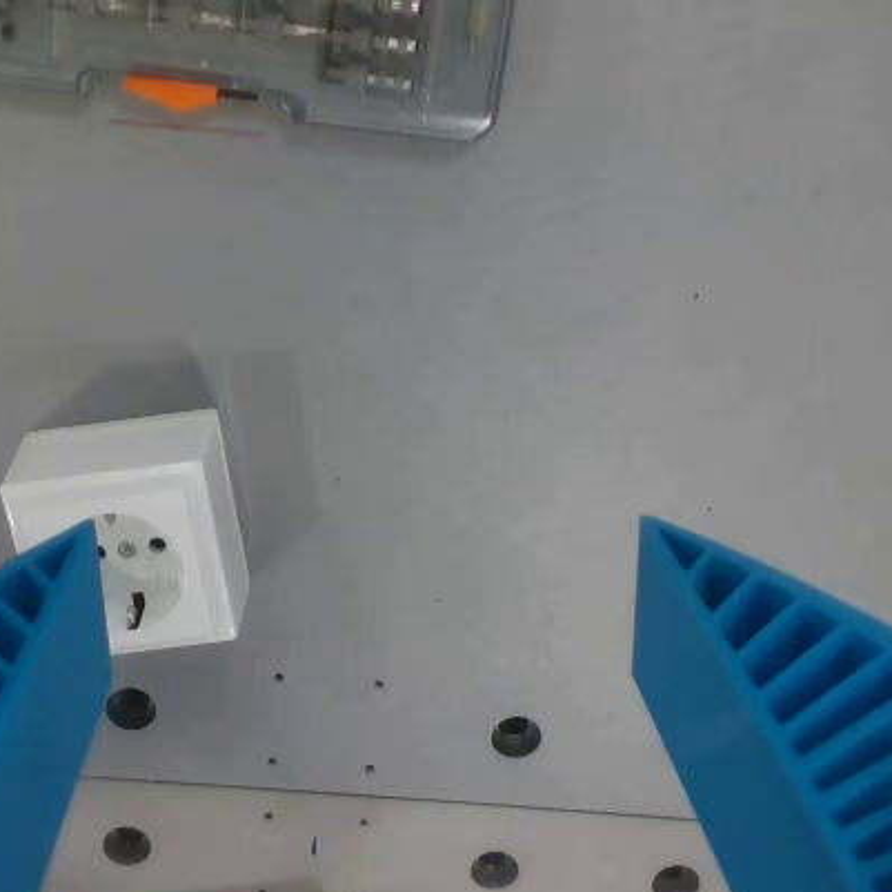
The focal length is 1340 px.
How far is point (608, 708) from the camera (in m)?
0.486
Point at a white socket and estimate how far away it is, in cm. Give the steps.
Location: (147, 479)
Edges: (111, 424), (139, 649)
Size in the image = sqrt((139 - 111)^2 + (649 - 424)^2) = 227 px
Actual size: about 7.2 cm
Depth = focal length * actual size / size in the image = 1340 * 7.2 / 227 = 42.5 cm
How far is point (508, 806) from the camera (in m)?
0.504
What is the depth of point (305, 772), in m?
0.497
